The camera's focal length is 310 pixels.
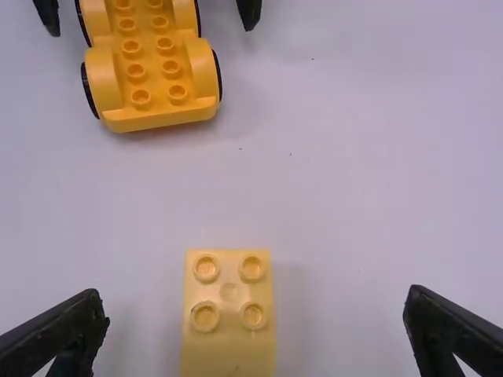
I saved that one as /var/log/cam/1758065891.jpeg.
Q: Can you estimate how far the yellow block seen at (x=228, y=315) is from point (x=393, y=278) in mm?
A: About 81 millimeters
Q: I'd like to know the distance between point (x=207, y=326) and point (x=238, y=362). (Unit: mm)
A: About 15 millimeters
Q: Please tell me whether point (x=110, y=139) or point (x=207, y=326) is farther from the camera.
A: Point (x=110, y=139)
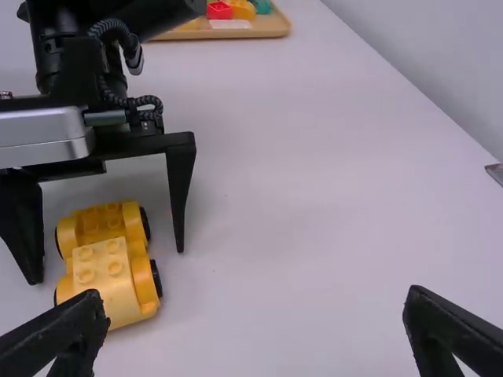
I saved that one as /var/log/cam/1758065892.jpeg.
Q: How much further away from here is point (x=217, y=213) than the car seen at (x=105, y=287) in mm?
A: About 90 millimeters
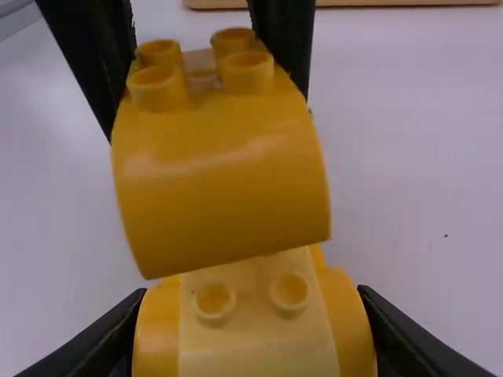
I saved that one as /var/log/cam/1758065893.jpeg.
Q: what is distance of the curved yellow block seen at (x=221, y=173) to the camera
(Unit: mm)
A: About 50 millimeters
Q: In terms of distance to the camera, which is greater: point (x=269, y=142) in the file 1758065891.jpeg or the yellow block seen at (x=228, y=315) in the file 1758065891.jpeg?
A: Point (x=269, y=142) in the file 1758065891.jpeg
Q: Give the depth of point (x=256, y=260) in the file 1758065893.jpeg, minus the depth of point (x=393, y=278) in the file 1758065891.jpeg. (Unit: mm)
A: -65 millimeters
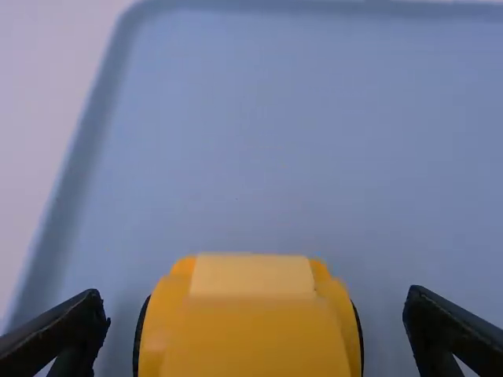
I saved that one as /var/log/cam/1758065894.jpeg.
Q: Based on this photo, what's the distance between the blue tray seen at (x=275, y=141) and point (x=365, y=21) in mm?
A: About 113 millimeters
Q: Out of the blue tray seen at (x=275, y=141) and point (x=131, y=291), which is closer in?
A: Point (x=131, y=291)
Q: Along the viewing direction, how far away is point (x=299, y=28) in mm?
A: About 193 millimeters
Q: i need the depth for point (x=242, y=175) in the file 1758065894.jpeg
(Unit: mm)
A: About 141 millimeters
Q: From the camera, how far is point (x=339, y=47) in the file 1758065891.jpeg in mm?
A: About 204 millimeters
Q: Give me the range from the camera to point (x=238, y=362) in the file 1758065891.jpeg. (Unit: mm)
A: About 99 millimeters
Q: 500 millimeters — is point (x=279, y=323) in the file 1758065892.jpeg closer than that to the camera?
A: Yes
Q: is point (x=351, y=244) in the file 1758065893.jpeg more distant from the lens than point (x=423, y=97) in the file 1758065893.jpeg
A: No
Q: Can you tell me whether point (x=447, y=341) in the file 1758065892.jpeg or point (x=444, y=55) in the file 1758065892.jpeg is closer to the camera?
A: Point (x=447, y=341) in the file 1758065892.jpeg
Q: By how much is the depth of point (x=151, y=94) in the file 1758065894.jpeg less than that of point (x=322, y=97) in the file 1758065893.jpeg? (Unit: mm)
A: 37 millimeters
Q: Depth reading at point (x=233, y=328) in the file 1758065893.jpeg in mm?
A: About 65 millimeters
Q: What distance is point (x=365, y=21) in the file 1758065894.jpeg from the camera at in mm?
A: About 194 millimeters
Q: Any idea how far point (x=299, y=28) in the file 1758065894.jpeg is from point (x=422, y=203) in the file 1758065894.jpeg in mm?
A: About 130 millimeters
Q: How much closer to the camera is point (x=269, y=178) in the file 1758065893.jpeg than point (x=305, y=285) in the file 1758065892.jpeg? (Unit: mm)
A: 183 millimeters
